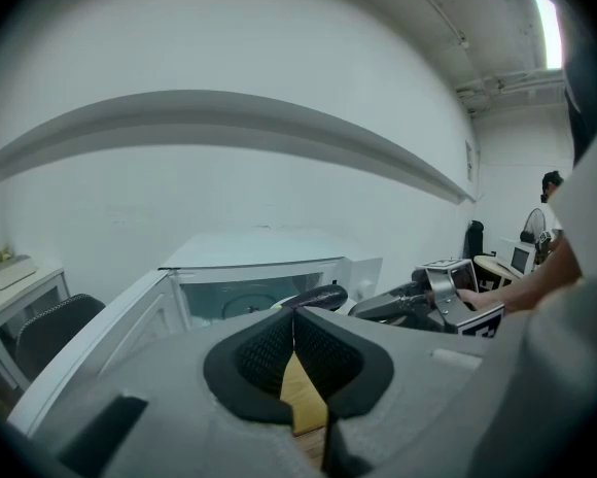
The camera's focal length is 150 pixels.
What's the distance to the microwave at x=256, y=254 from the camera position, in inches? about 12.1 inches
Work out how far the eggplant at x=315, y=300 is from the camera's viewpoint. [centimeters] about 22.6 centimeters
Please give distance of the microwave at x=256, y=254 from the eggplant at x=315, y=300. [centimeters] about 14.9 centimeters
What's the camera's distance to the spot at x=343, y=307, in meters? about 0.252 meters
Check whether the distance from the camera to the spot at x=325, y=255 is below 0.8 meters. yes
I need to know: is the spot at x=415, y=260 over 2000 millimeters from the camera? no
